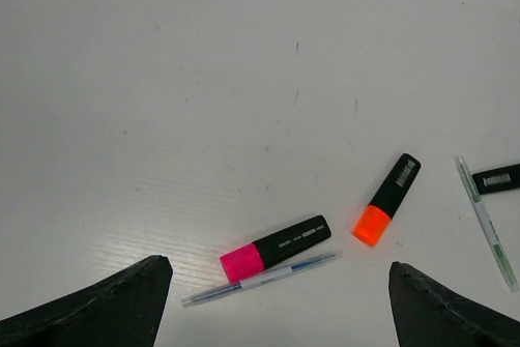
**Question:** Measure how far the orange marker at <379, 213> is from the gripper's fingertips. I need it in cm.
**Answer:** I'd put it at 26.0 centimetres.

**Question:** my fingertips and the thin blue pen at <278, 273>, less than 10 centimetres apart?
**Answer:** Nope.

